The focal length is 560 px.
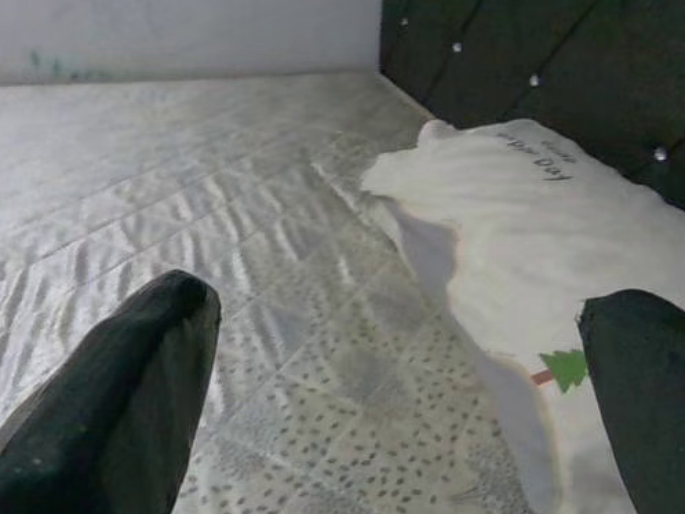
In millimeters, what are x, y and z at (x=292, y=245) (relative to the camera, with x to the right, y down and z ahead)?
(-71, -15, 815)

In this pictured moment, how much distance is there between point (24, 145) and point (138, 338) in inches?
45.75

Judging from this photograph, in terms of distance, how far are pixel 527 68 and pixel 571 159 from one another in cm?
30.2

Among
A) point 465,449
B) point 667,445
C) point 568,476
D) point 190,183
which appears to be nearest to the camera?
point 667,445

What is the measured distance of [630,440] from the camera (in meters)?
0.088

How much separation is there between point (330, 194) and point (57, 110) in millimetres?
680

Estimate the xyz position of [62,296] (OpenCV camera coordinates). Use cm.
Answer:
(-34.4, 4.9, 69.6)

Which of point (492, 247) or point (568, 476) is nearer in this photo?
point (568, 476)

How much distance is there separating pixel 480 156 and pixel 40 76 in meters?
1.132

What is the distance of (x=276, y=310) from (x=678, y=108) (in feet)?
1.798

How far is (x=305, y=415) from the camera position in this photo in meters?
0.557

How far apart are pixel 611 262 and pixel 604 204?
0.320ft

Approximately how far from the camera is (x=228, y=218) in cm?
87.3

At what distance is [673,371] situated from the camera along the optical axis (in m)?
0.076

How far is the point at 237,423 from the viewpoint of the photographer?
21.42 inches

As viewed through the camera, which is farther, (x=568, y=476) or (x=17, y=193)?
(x=17, y=193)

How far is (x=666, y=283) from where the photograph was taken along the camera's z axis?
512 mm

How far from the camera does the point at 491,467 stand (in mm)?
519

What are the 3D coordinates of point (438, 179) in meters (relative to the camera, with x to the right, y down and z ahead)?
(0.123, -0.098, 0.721)

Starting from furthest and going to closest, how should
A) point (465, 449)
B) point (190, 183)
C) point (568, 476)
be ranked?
point (190, 183), point (465, 449), point (568, 476)

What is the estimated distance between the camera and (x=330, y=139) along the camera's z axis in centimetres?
114.6

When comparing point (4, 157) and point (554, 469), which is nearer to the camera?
point (554, 469)

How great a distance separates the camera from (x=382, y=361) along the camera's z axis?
629mm
